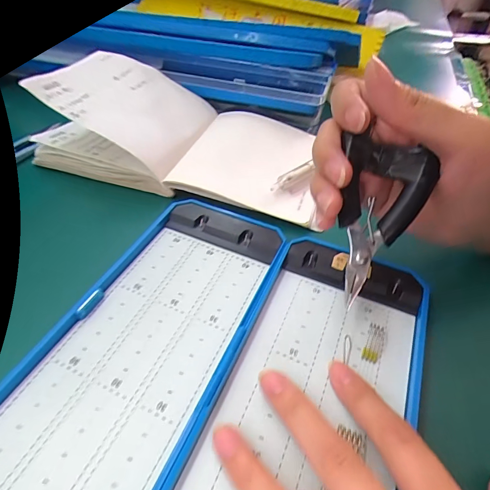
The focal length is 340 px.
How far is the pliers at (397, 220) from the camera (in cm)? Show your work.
Edges: (356, 134), (349, 309)
Actual span across the line of sight ≈ 9.2 cm
Apparent span = √((356 − 349)² + (309 − 134)²) = 175 px
Depth = focal length × actual span ÷ apparent span = 340 × 9.2 ÷ 175 = 17.9 cm
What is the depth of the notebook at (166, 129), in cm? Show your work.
Edges: (20, 85), (311, 157)
Actual span across the line of sight ≈ 25.9 cm
Apparent span = √((311 − 20)² + (157 − 85)²) = 300 px
Depth = focal length × actual span ÷ apparent span = 340 × 25.9 ÷ 300 = 29.4 cm
